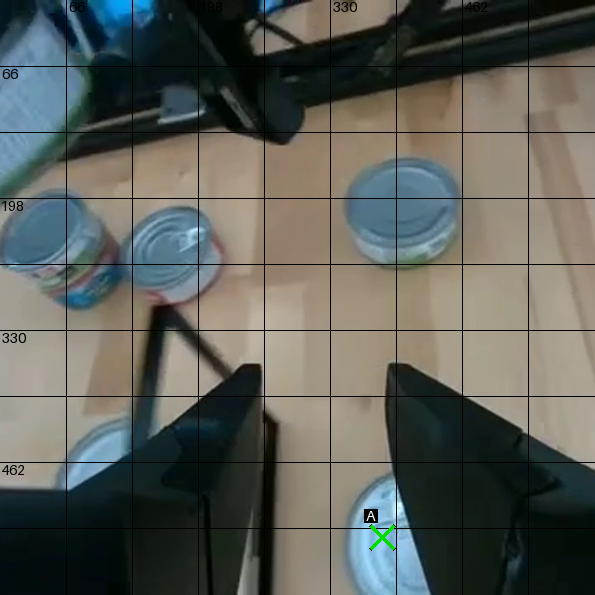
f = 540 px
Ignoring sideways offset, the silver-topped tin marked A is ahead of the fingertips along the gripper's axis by 13.8 cm.
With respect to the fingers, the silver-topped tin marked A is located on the right.
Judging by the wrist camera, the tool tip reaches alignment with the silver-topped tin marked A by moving down.
